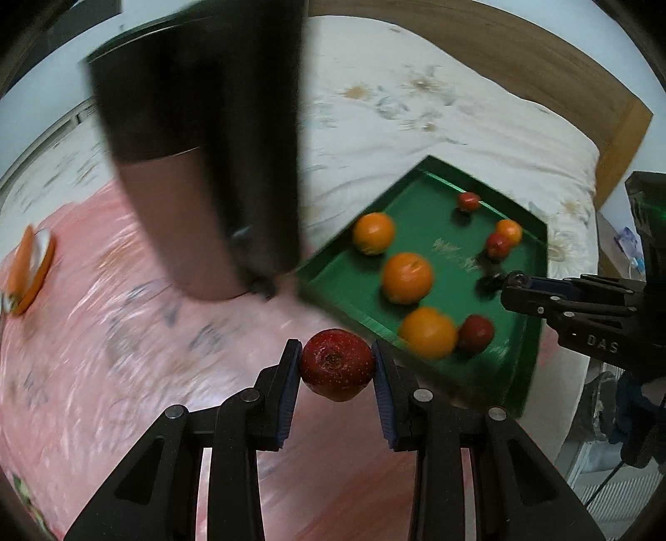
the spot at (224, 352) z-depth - 0.189 meters
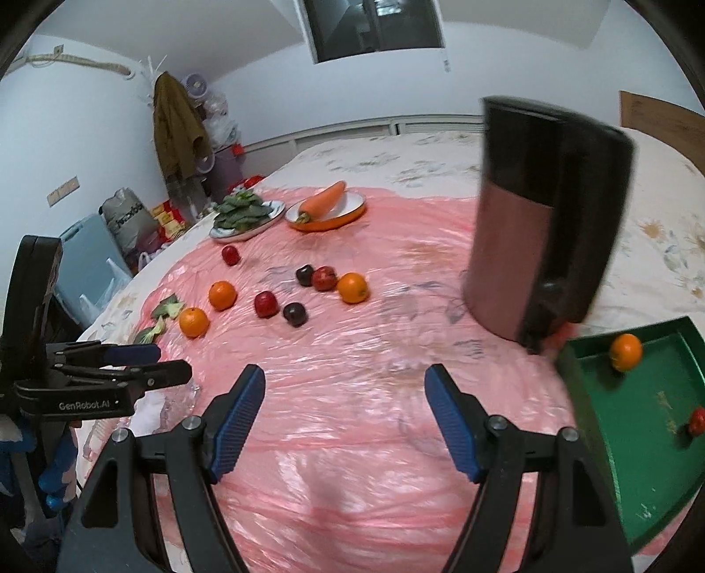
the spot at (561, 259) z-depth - 0.174 meters
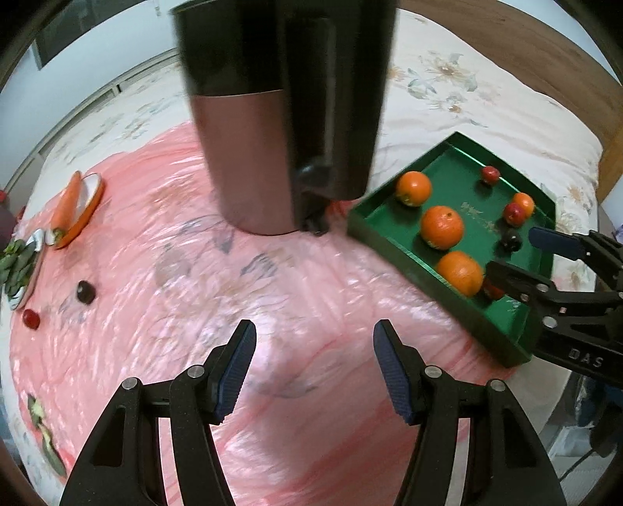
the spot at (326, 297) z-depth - 0.199 meters
